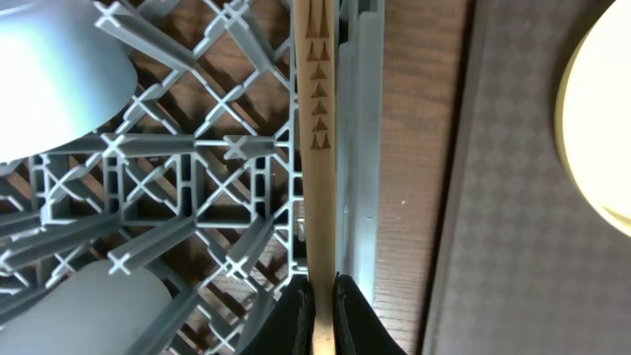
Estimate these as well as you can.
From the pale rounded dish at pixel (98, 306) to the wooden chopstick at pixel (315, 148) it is 16.2 cm.
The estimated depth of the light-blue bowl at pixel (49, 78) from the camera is 12.9 cm.
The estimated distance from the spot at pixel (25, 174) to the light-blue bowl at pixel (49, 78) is 14.1 cm.
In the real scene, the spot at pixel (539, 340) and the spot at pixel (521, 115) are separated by 16.9 cm, point to point.
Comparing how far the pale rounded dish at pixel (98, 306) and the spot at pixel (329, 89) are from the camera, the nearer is the spot at pixel (329, 89).
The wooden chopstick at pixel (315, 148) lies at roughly 7.3 cm from the camera.
